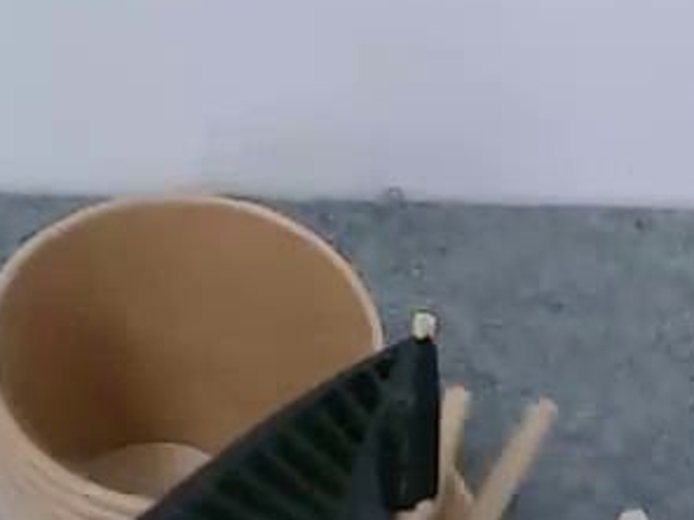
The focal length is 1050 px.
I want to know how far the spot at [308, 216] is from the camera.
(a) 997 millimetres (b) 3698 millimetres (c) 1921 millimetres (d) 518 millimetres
(d) 518 millimetres
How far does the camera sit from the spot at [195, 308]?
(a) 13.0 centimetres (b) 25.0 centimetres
(b) 25.0 centimetres
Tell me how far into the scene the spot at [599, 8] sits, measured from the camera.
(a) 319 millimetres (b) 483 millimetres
(b) 483 millimetres
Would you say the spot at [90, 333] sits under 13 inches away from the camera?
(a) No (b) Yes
(b) Yes
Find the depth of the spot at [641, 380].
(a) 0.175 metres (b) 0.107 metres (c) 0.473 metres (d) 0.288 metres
(c) 0.473 metres
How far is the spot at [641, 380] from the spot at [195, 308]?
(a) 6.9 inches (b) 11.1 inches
(b) 11.1 inches
